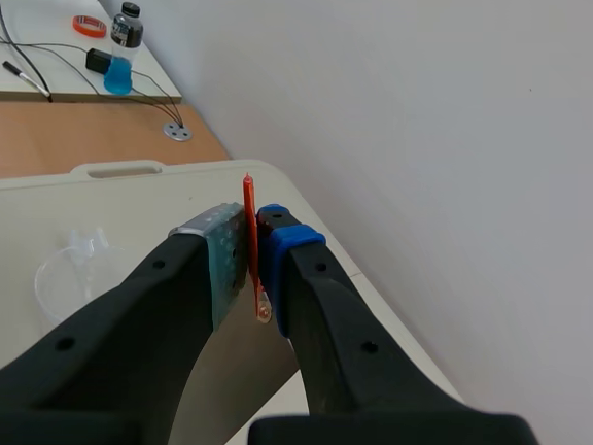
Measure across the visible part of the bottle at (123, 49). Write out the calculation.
True span ≈ 22.5 cm
Edge pixels: (115, 94), (132, 4)
Span in the image = sqrt((132 - 115)^2 + (94 - 4)^2) = 92 px
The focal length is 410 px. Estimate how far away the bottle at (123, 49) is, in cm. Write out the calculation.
Depth = focal length * true span / span in the image = 410 * 22.5 / 92 = 100.3 cm
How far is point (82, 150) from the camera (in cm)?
86.0
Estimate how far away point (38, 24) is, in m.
1.093
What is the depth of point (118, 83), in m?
1.034
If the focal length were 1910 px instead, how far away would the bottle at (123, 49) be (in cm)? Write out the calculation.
Depth = focal length * true span / span in the image = 1910 * 22.5 / 92 = 467.1 cm
